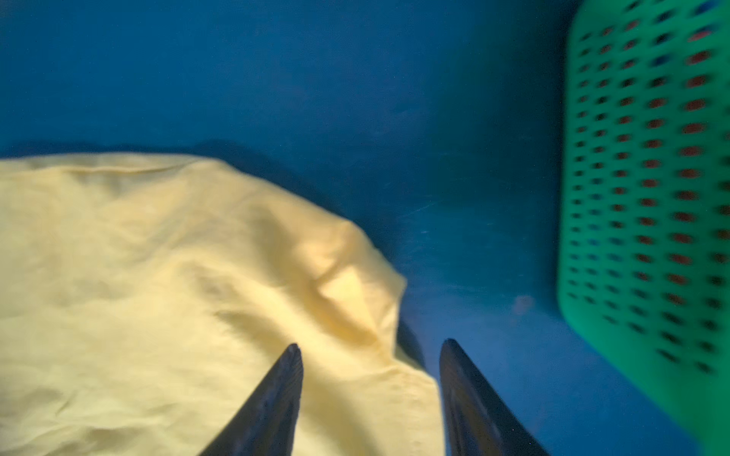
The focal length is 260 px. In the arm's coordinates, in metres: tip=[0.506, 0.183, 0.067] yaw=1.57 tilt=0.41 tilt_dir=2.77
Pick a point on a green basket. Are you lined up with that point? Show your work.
Green basket: at (647, 178)
Going straight down, the gripper lands at: (349, 307)
Gap right in the image ≈ 0.111 m
Gap up in the image ≈ 0.063 m
Image right, in the arm's axes = (cos(yaw), sin(yaw)) = (cos(1.57), sin(1.57)) = (0.001, 1.000)
Image up, in the arm's axes = (-sin(yaw), cos(yaw)) = (-1.000, 0.001)
Move = gap right × image right + gap up × image up = 0.111 × (0.001, 1.000) + 0.063 × (-1.000, 0.001) = (-0.063, 0.111) m
Goal = tip + move = (0.506, 0.183) + (-0.063, 0.111) = (0.443, 0.294) m
Distance to move = √((-0.063)² + 0.111²) = 0.128 m
Lined up (within 0.02 m)? 0.128 ≥ 0.02, so no
